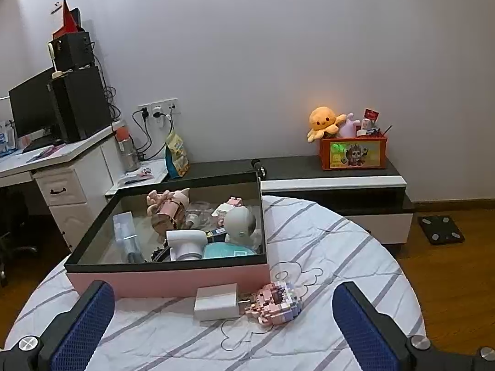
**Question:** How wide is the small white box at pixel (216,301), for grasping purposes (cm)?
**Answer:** about 5.0 centimetres

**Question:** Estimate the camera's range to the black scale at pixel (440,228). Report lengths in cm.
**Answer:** about 128.6 centimetres

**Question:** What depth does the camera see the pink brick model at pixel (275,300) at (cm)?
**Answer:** about 29.7 centimetres

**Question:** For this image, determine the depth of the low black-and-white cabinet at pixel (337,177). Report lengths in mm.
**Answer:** about 1200 millimetres

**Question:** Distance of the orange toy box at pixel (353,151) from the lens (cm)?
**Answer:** about 120.5 centimetres

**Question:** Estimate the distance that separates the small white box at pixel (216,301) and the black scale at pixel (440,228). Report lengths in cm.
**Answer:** about 161.2 centimetres

